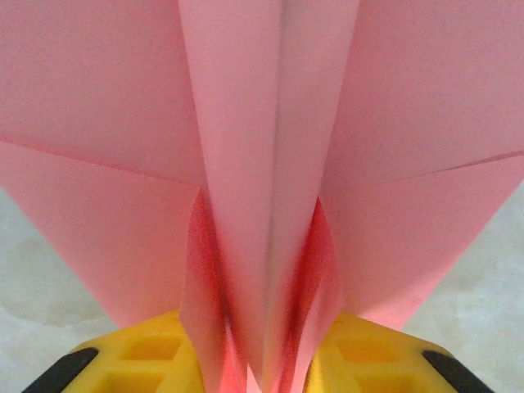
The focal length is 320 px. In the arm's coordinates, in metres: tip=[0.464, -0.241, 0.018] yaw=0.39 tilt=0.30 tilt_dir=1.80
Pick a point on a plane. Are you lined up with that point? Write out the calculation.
Plane: pixel (270, 164)
Where the gripper would land: (259, 316)
Gap right in the image: about 0.000 m
Gap up in the image: about 0.045 m
Image right, in the arm's axes = (cos(yaw), sin(yaw)) = (cos(0.39), sin(0.39)) = (0.925, 0.380)
Image up, in the arm's axes = (-sin(yaw), cos(yaw)) = (-0.380, 0.925)
Move = gap right * image right + gap up * image up = 0.000 * (0.925, 0.380) + 0.045 * (-0.380, 0.925) = (-0.017, 0.042) m
Goal = tip + move = (0.464, -0.241) + (-0.017, 0.042) = (0.447, -0.199) m
Distance to move = sqrt((-0.017)^2 + 0.042^2) = 0.045 m
Lined up (within 0.02 m)? 0.045 >= 0.02, so no
